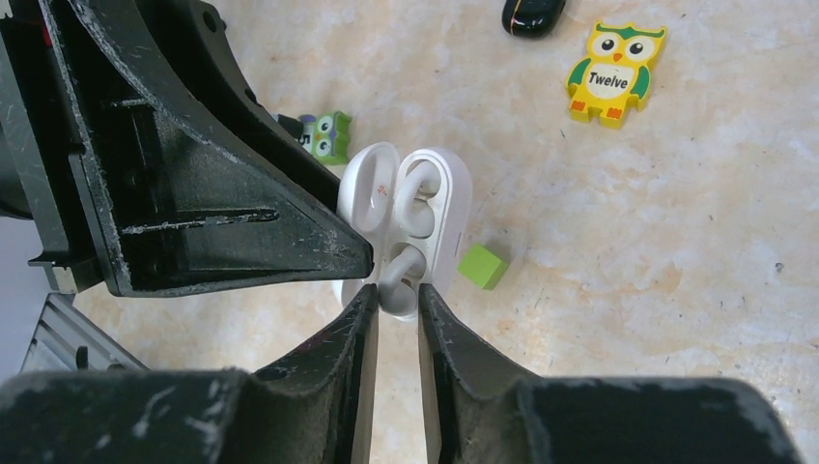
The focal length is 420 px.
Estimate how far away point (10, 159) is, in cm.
13.4
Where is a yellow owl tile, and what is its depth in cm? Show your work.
Location: (616, 72)
Edge pixels: (579, 61), (651, 83)
Size in the image = sqrt((651 - 579)**2 + (83 - 61)**2) = 75 px
Actual size ~ 5.1 cm
Depth = focal length * actual size / size in the image = 420 * 5.1 / 75 = 28.6 cm
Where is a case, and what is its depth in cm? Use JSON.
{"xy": [449, 208], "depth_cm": 14.4}
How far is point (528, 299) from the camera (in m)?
0.31
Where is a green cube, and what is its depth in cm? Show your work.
Location: (482, 266)
Edge pixels: (472, 282), (492, 252)
Size in the image = sqrt((492 - 472)**2 + (282 - 252)**2) = 36 px
Actual size ~ 2.6 cm
Depth = focal length * actual size / size in the image = 420 * 2.6 / 36 = 30.3 cm
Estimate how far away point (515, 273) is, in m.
0.32
